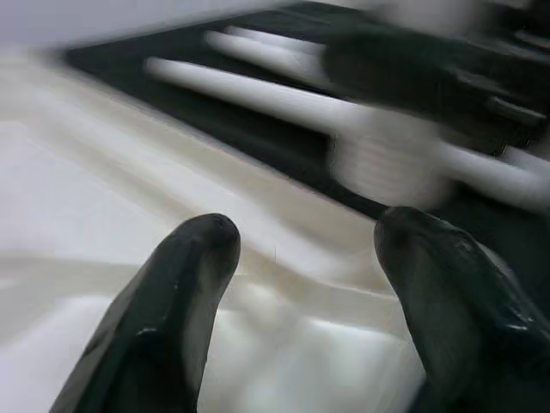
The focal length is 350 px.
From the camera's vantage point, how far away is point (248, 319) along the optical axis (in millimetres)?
162

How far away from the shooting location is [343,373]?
146 millimetres

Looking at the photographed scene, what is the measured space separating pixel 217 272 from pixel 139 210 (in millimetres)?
147

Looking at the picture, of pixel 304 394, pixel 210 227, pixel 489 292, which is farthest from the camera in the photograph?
pixel 304 394

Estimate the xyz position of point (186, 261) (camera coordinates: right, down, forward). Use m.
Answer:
(-0.018, 0.011, 0.069)

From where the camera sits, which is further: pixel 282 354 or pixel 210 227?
pixel 282 354

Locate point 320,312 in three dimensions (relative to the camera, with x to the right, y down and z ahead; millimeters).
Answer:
(21, 51, 167)

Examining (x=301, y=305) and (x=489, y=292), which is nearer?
(x=489, y=292)

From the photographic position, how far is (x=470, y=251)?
6.7 centimetres

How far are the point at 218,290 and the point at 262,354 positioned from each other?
0.245 feet

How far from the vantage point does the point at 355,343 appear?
0.515ft

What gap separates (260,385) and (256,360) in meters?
0.010

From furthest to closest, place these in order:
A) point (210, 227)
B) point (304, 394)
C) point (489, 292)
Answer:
point (304, 394) → point (210, 227) → point (489, 292)

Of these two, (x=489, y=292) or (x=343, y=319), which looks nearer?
(x=489, y=292)

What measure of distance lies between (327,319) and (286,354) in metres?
0.027

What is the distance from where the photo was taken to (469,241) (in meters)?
0.070

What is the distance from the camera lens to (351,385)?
0.143m

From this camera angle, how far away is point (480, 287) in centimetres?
6.1

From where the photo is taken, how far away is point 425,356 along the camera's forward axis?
0.242 feet

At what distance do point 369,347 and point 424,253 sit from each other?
9.8 centimetres

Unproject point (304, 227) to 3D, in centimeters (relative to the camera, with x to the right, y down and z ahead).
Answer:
(1.5, 1.2, 19.6)

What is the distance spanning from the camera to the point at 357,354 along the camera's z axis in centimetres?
15.3

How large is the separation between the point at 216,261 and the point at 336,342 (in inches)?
3.88
